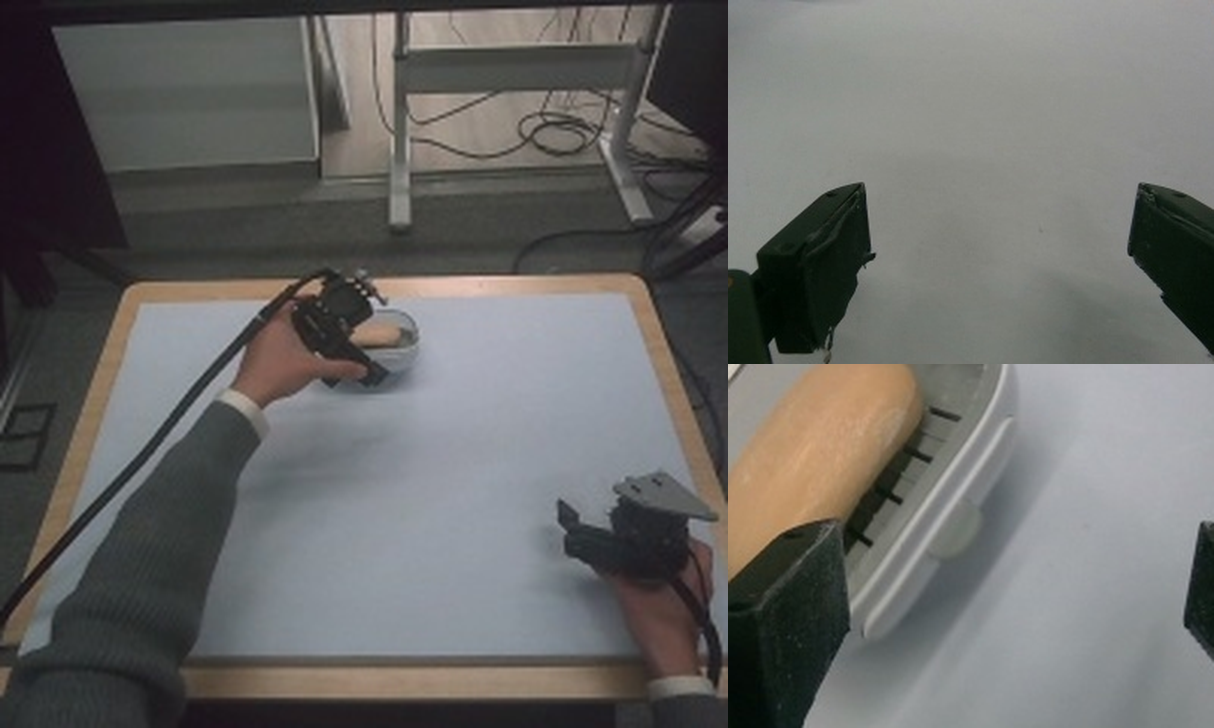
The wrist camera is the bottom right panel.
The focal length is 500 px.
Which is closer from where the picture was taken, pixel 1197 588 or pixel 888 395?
pixel 1197 588

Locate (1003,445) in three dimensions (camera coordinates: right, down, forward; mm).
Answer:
(10, -32, 159)

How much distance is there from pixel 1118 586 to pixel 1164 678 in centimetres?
3.8

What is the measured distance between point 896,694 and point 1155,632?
0.335 ft

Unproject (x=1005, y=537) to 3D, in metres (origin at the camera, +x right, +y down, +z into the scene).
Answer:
(0.014, -0.003, 0.201)

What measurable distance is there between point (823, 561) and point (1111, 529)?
5.14 inches

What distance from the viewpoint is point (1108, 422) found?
0.206 m

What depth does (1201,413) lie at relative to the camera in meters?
0.203

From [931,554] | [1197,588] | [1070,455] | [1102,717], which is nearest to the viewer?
[1197,588]

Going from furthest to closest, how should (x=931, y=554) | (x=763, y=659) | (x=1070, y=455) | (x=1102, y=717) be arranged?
(x=1070, y=455)
(x=1102, y=717)
(x=931, y=554)
(x=763, y=659)

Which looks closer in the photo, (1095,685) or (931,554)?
(931,554)

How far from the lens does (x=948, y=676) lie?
192 millimetres

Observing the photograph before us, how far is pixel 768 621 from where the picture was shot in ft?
0.249

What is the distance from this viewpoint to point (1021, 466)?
20.7cm

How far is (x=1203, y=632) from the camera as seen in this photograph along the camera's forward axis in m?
0.104

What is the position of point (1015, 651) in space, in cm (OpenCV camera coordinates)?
(1.7, 4.1, 19.2)

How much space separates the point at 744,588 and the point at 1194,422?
0.186m

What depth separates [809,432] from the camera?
0.159 metres

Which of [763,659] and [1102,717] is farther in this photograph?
[1102,717]

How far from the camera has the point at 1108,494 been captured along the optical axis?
0.657ft

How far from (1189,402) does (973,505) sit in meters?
0.112

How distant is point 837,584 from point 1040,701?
0.110 meters

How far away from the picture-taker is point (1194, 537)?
0.634 feet
